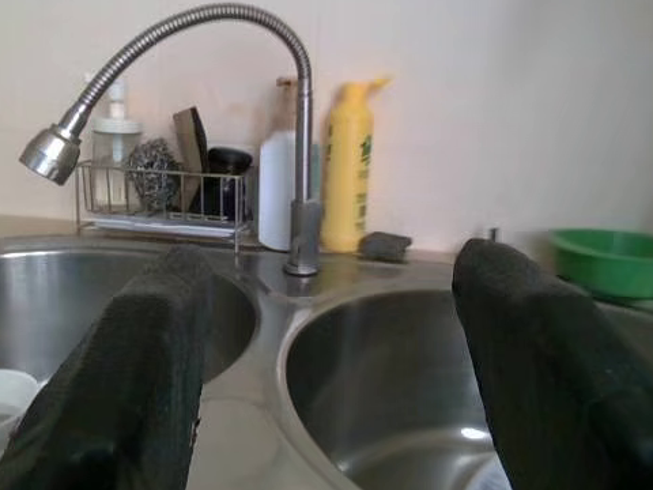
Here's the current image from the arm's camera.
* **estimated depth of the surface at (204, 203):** 24.4 inches.
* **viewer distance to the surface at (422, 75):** 24.6 inches.
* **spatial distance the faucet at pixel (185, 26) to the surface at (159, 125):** 8.4 inches.
